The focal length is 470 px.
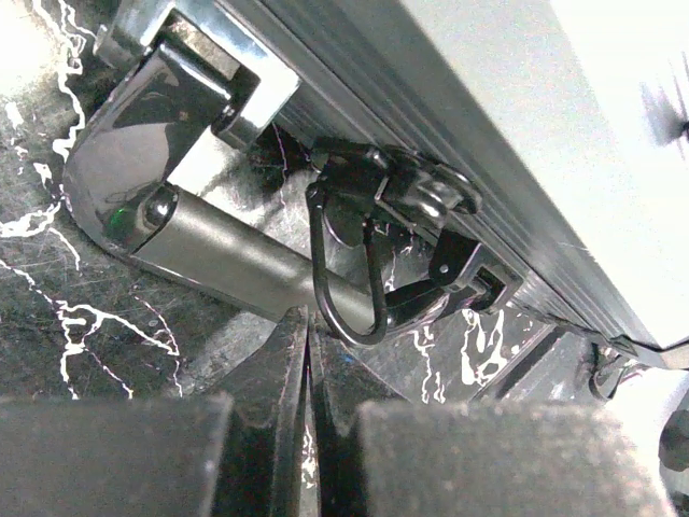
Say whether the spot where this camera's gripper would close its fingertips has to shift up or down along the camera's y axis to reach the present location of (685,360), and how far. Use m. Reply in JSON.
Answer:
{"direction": "down", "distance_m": 0.021}

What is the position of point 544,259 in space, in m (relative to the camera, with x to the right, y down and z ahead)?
(0.058, 0.000, 0.139)

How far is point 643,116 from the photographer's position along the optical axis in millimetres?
93

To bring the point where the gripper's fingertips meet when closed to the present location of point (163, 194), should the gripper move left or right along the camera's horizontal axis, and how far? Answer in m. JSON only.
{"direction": "left", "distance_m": 0.033}

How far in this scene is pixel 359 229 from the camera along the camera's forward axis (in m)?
0.146

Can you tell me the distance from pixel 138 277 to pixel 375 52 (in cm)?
10.0

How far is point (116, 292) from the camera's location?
134 millimetres

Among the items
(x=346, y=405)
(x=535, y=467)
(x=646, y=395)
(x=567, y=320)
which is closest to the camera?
(x=535, y=467)

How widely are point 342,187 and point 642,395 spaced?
47.9 cm

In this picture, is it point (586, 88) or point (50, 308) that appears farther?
point (50, 308)

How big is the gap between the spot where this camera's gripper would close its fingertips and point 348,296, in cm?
2.2

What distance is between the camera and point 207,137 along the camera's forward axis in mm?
139

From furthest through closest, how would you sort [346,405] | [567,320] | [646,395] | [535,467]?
1. [646,395]
2. [567,320]
3. [346,405]
4. [535,467]

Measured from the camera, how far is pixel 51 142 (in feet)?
0.374

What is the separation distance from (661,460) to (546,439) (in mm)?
659

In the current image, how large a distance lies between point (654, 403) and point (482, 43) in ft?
1.841

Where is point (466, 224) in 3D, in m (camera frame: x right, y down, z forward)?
(0.037, -0.010, 0.145)

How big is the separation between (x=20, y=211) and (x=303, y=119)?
0.252ft

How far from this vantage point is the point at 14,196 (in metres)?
0.112

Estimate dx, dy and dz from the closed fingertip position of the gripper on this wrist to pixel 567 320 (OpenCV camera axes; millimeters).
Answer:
(112, 9, 65)

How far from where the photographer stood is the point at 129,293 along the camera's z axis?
0.448 feet

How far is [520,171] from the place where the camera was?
0.301 ft

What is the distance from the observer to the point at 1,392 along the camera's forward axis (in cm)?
12.1

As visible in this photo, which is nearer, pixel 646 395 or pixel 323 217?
pixel 323 217

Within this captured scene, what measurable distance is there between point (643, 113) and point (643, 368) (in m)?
0.438

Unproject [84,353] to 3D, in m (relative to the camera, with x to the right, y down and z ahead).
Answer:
(-0.077, 0.028, 0.132)

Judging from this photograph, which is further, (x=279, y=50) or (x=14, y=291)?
(x=14, y=291)
